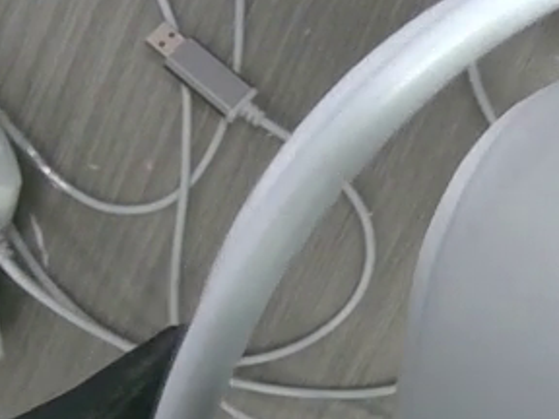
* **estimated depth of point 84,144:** 0.373 m.
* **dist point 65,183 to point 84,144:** 0.018 m.
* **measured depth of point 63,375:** 0.390 m.
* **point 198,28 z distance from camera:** 0.354 m.
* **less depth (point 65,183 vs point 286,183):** Point 286,183.
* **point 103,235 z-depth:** 0.376 m.
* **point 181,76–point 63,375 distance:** 0.148 m.
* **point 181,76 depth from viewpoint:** 0.344 m.
